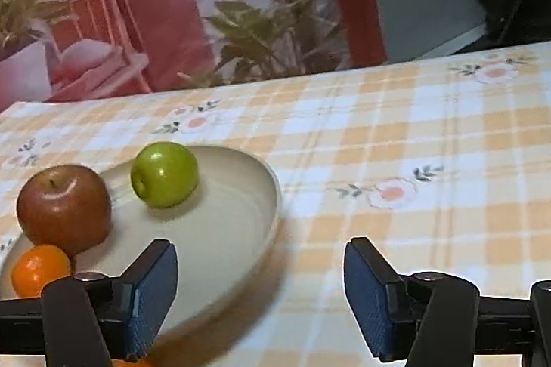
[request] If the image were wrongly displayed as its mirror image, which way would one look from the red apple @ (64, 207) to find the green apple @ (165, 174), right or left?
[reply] Left
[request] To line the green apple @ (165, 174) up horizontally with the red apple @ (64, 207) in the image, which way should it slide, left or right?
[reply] Left
